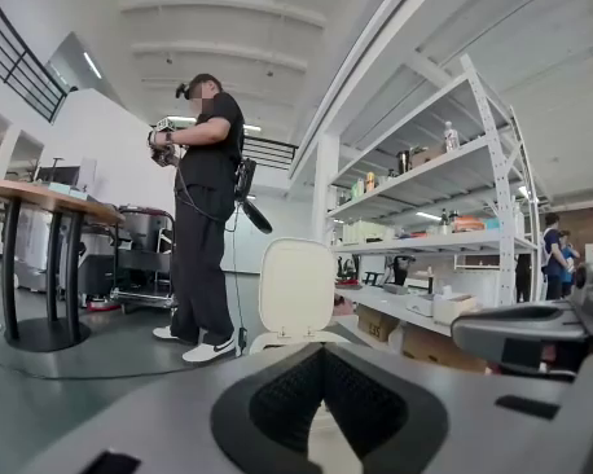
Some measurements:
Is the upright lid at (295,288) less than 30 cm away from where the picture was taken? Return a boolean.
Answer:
false
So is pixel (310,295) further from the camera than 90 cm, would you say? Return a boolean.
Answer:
false
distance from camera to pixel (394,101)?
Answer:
185 cm
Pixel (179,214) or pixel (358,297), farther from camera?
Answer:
pixel (358,297)
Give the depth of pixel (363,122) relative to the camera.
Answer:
232 cm
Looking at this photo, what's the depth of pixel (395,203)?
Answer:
151 cm
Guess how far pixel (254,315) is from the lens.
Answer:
172 cm
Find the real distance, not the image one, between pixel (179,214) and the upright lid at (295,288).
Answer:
82 cm
